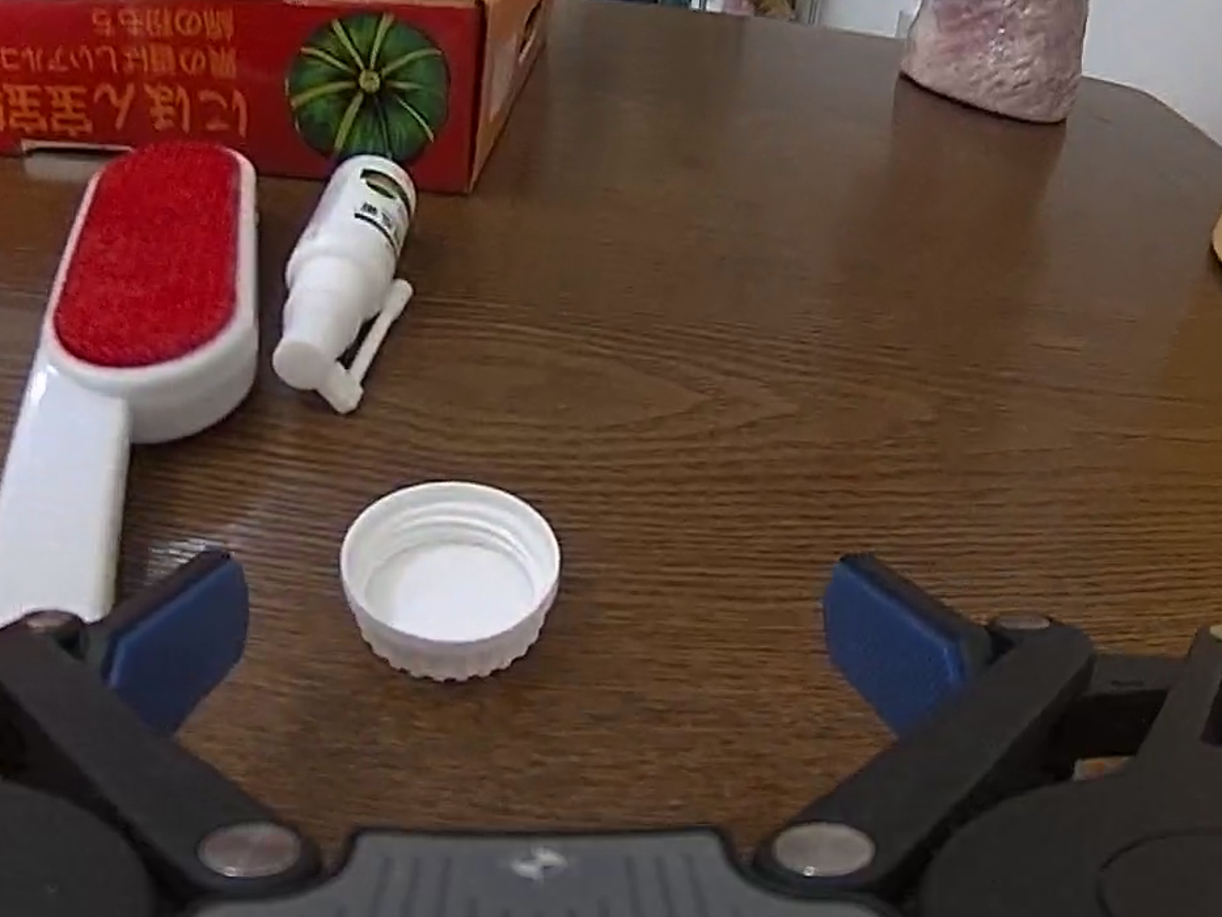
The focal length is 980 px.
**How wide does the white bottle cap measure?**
4.1 centimeters

